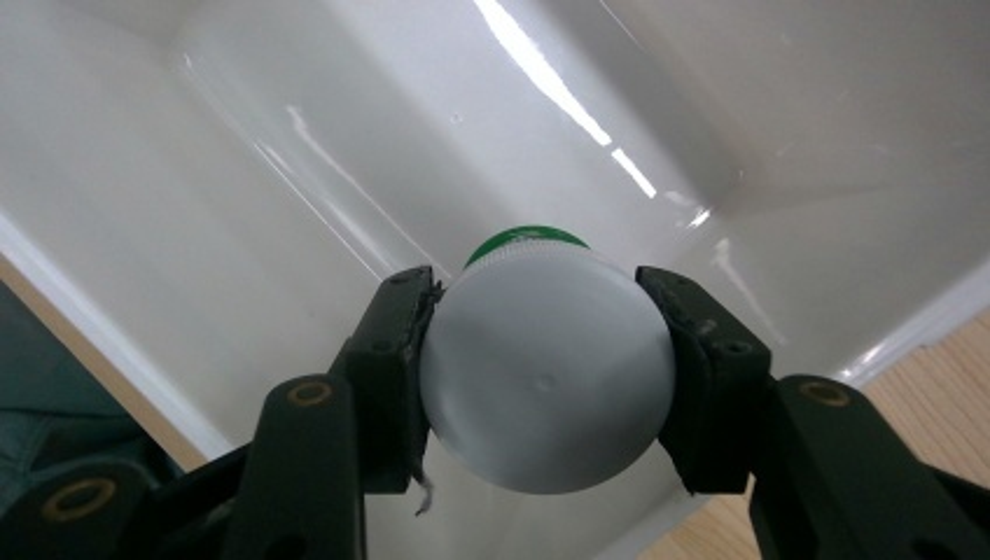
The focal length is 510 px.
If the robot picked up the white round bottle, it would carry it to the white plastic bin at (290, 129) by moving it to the left in the frame.
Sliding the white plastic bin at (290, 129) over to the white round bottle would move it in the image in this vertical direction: down.
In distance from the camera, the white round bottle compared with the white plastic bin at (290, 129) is closer.
